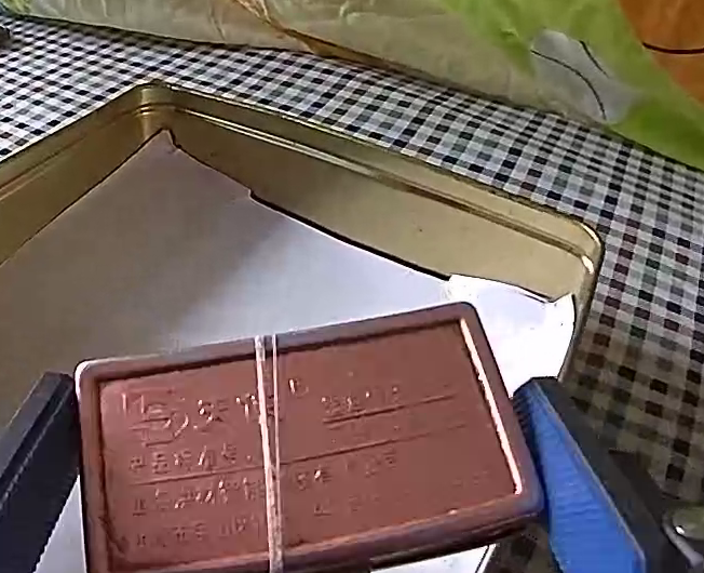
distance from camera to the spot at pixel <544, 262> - 22.5 cm
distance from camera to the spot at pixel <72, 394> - 10.7 cm
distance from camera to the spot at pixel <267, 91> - 36.9 cm
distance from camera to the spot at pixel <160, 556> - 9.3 cm
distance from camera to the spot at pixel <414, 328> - 11.7 cm
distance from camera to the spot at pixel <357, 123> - 35.2 cm
